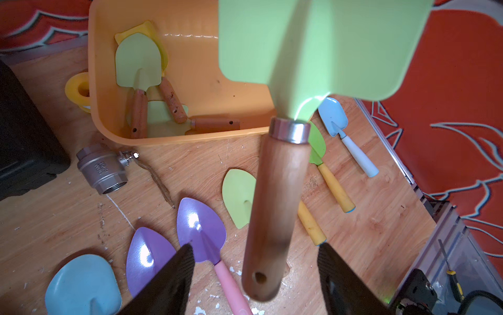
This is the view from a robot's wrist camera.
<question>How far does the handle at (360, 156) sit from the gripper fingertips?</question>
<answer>Roughly 0.395 meters</answer>
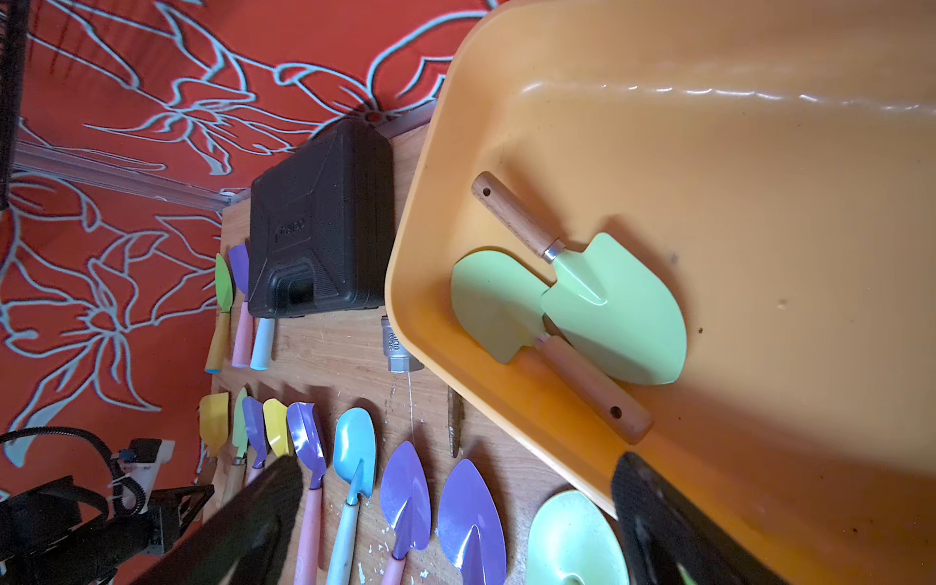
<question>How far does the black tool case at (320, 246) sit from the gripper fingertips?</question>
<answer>Roughly 0.313 meters</answer>
